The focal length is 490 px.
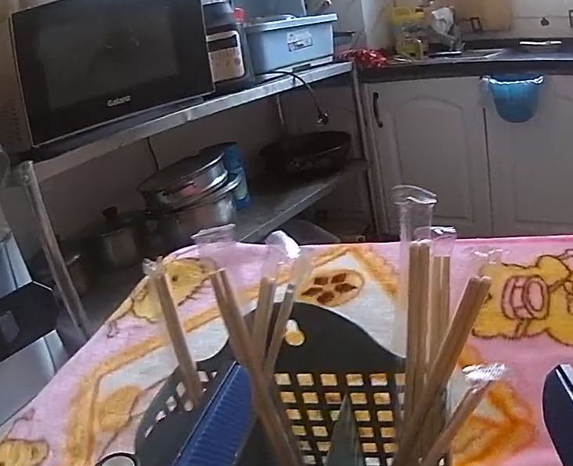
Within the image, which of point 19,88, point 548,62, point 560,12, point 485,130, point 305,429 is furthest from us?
point 560,12

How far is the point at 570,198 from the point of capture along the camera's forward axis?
1329 mm

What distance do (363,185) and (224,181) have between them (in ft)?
2.37

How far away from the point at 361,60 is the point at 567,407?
1598 mm

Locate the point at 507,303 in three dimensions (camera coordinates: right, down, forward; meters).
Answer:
(0.235, 0.076, 0.475)

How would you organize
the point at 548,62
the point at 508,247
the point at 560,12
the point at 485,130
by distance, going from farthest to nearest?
the point at 560,12, the point at 485,130, the point at 548,62, the point at 508,247

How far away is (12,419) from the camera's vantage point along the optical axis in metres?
0.79

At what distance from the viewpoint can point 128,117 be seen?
0.89m

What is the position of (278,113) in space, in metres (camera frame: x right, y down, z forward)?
(-0.041, -0.466, 1.863)

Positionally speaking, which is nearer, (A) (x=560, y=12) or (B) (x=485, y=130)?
(B) (x=485, y=130)

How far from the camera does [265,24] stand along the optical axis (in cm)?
128.8

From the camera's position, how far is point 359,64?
155.5cm

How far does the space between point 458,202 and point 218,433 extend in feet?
5.30

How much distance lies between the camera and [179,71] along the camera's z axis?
91.7 centimetres

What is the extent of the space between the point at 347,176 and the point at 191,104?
668 millimetres

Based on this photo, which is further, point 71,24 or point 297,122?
point 297,122

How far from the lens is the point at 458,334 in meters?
0.21

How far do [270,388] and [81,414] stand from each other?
1.047ft

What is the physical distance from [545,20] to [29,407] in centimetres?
203.3

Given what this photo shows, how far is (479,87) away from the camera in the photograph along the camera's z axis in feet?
4.50

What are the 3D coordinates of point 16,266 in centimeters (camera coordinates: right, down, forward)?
(-53.3, 5.7, 83.1)

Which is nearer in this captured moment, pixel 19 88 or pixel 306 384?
pixel 306 384

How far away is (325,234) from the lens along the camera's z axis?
147.3 cm
